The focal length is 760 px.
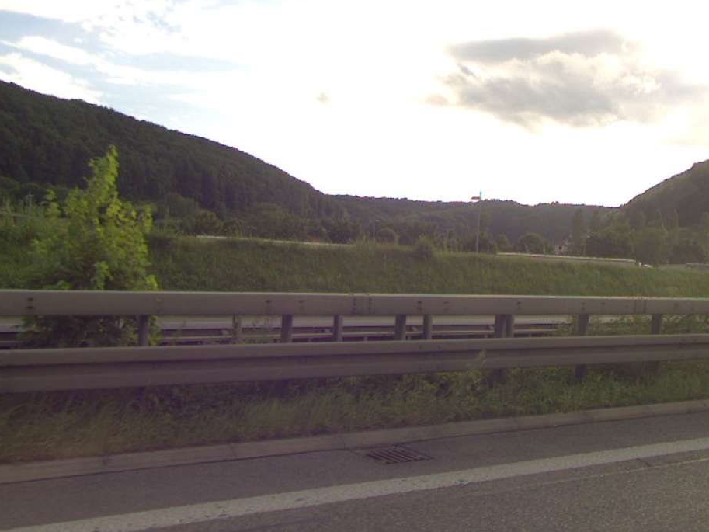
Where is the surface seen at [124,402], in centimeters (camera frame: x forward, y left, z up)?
(634, 192, -110)

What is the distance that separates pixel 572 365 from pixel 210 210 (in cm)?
7294

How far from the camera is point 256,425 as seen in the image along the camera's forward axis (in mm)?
6419

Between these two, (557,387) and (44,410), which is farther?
(557,387)

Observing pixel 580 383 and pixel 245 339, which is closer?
pixel 245 339

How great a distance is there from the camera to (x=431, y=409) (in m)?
7.36

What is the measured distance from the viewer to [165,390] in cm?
667

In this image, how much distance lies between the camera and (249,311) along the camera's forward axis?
6.71m

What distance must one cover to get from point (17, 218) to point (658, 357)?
23291mm

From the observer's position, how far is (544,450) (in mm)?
6566

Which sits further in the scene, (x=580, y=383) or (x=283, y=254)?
(x=283, y=254)

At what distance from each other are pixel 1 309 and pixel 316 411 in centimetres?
270

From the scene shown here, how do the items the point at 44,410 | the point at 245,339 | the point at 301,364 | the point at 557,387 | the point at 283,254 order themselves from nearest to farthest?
the point at 44,410 < the point at 301,364 < the point at 245,339 < the point at 557,387 < the point at 283,254

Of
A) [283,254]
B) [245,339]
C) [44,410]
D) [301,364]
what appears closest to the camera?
[44,410]

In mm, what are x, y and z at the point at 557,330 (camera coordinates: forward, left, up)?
(10158, -2671, -820)

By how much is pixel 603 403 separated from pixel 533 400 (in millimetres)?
990

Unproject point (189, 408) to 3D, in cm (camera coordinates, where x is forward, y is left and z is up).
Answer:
(656, 142, -118)

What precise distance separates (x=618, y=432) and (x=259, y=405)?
345 cm

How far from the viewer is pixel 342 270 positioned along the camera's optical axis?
3214 cm

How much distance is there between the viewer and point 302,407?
6.80 meters

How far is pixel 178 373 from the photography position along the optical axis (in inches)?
242

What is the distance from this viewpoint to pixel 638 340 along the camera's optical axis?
365 inches

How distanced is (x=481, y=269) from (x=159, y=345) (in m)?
31.6
